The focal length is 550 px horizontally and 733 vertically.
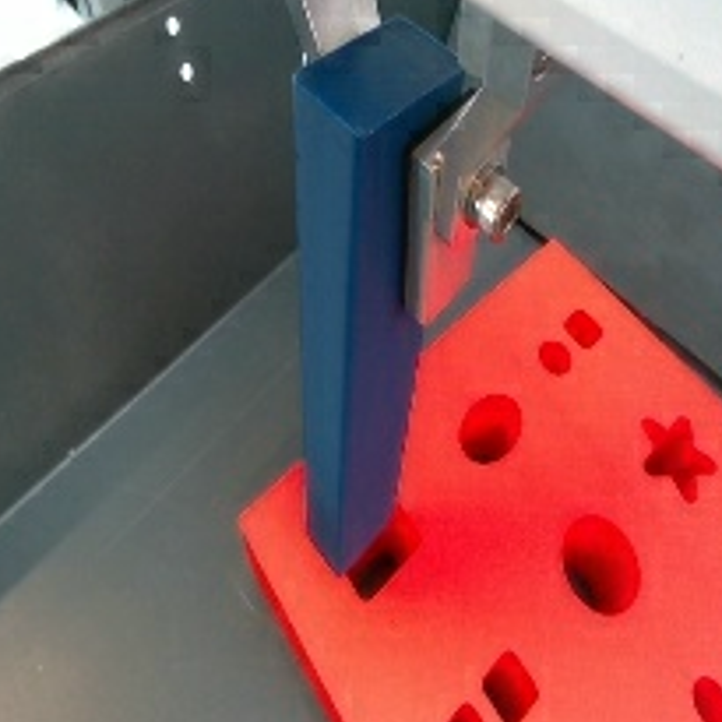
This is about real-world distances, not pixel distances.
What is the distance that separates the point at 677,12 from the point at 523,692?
0.720 feet

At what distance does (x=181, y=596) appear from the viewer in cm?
28.9

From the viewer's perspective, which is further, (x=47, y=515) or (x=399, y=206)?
(x=47, y=515)

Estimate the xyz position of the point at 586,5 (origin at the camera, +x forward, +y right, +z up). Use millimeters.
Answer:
(71, 30, 35)

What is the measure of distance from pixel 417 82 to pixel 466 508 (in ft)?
0.595

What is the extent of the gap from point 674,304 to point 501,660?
23.3 centimetres

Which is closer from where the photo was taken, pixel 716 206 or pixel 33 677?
pixel 33 677

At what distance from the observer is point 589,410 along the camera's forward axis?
0.936 feet

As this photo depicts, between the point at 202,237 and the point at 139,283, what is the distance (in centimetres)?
4.4

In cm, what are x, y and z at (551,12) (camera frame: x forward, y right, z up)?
(7.5, 2.6, 3.6)

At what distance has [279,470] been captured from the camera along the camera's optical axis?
32.3 centimetres

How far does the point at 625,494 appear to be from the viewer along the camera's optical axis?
10.38 inches

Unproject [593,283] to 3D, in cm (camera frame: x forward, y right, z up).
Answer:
(32.5, 13.9, 3.5)

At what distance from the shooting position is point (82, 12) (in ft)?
1.115

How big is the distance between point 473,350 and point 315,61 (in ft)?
0.679

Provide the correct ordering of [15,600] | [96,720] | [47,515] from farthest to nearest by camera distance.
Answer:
1. [47,515]
2. [15,600]
3. [96,720]

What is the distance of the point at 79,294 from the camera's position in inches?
11.83

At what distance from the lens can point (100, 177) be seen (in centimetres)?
29.0

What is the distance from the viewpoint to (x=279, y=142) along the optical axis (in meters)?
0.364

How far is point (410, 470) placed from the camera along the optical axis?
26.9 cm

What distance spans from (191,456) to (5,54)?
0.693ft

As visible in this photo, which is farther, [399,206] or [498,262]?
[498,262]

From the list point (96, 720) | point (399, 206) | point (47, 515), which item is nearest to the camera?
point (399, 206)
